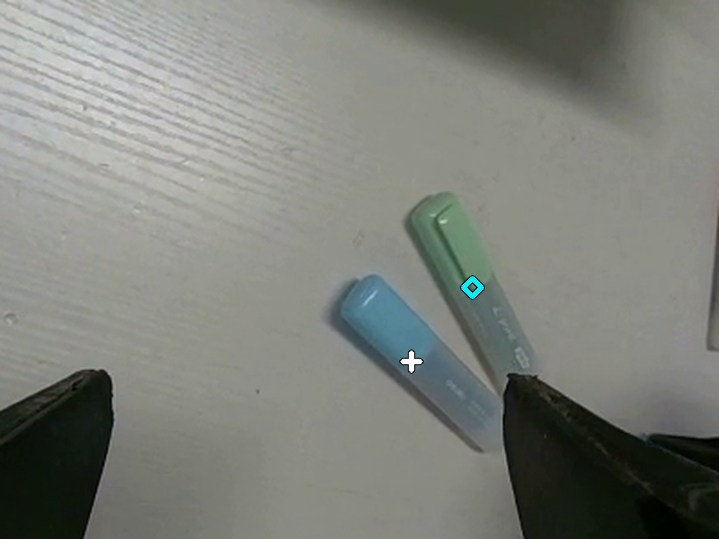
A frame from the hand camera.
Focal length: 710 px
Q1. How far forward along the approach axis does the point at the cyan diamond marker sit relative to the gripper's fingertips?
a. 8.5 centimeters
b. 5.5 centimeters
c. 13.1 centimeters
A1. c

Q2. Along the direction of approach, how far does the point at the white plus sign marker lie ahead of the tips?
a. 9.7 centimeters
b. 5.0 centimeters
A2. a

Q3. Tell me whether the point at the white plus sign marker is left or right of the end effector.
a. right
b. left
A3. a

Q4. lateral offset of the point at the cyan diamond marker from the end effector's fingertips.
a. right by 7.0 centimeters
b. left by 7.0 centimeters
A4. a

